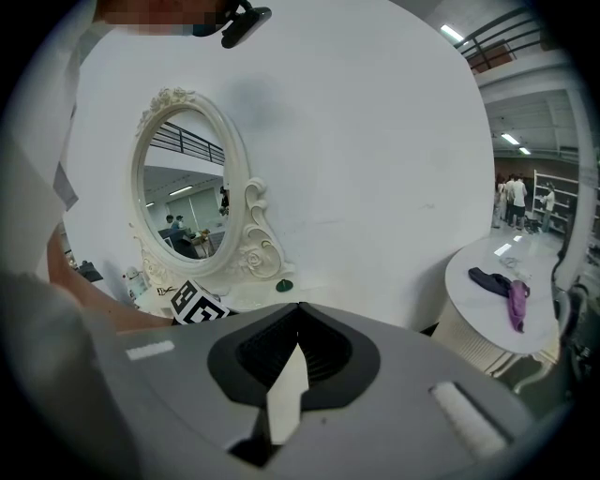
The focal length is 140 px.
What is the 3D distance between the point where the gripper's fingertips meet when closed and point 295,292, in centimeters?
31.8

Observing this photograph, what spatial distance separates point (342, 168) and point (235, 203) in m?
0.339

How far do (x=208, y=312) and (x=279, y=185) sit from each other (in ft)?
1.205

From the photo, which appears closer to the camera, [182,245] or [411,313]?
[411,313]

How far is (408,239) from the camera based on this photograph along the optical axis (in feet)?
1.615

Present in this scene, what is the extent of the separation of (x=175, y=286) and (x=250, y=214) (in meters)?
0.493

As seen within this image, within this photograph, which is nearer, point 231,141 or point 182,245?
point 231,141

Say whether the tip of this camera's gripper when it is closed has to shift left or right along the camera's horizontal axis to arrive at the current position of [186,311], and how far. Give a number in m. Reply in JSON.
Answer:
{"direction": "left", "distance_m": 0.165}

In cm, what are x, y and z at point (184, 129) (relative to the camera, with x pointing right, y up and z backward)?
(-299.6, 278.1, -257.1)

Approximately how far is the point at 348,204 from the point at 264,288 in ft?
1.269

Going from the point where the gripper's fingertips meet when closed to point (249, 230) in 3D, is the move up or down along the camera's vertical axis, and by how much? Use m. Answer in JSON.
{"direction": "up", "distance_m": 0.070}

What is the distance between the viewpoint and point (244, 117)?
33.5cm

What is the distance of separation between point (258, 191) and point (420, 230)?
637mm

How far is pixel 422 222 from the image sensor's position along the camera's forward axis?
0.474 metres

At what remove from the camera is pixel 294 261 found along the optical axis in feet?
1.641

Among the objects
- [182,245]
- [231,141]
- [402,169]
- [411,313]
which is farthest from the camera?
[182,245]

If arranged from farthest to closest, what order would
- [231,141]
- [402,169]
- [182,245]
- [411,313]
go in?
1. [182,245]
2. [411,313]
3. [402,169]
4. [231,141]

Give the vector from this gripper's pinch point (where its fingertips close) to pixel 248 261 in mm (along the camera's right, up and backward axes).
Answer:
(-151, -28, -327)

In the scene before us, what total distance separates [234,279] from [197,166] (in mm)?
4537

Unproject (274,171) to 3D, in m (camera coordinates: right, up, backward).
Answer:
(-0.073, 0.193, -0.398)

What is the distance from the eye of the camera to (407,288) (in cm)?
57.1

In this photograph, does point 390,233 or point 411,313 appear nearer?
point 390,233

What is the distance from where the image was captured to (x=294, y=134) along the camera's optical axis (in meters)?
0.364

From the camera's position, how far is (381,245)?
494 millimetres

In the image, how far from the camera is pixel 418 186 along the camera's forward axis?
42.9 cm

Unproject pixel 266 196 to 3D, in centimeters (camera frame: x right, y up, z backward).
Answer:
(-9.8, 12.2, -42.4)

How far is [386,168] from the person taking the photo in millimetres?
407
